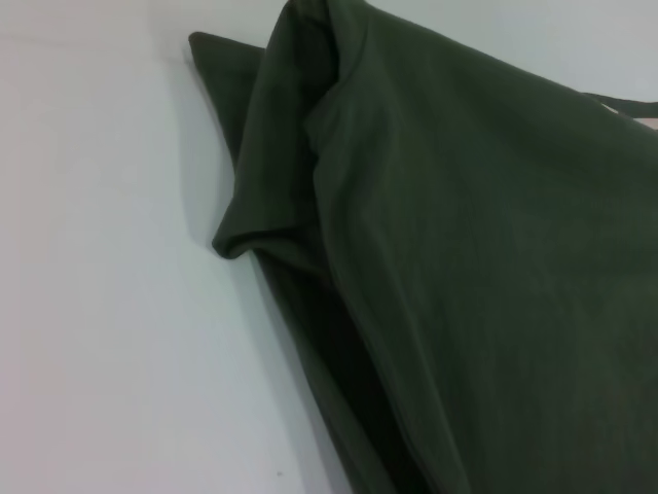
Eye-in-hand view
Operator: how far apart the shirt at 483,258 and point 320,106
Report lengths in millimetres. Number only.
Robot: 93
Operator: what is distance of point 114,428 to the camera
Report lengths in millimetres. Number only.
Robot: 183
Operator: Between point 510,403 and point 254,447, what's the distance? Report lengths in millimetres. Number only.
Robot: 101
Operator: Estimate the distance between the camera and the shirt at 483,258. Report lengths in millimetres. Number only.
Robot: 245
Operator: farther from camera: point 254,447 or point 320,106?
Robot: point 320,106
